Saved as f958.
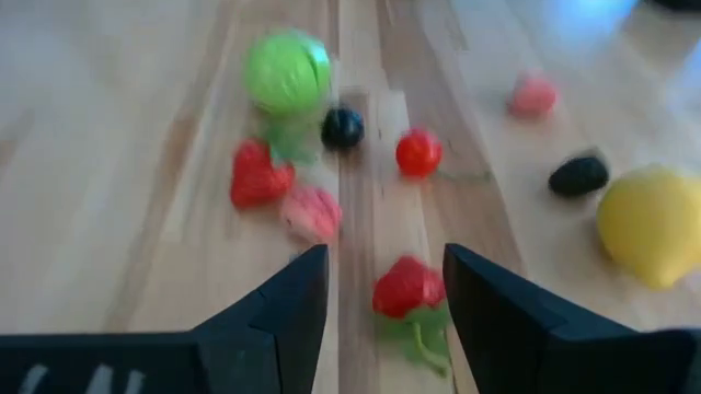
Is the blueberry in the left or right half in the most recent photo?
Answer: Right
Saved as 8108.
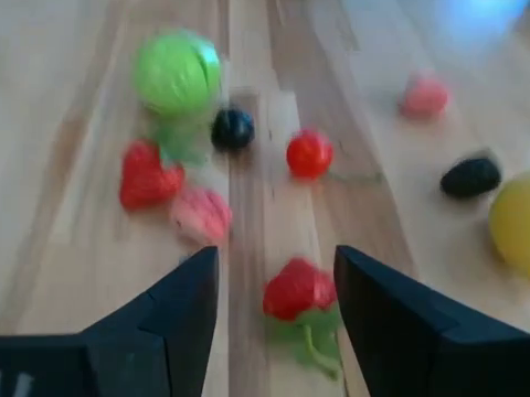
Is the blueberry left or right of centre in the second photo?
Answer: Right
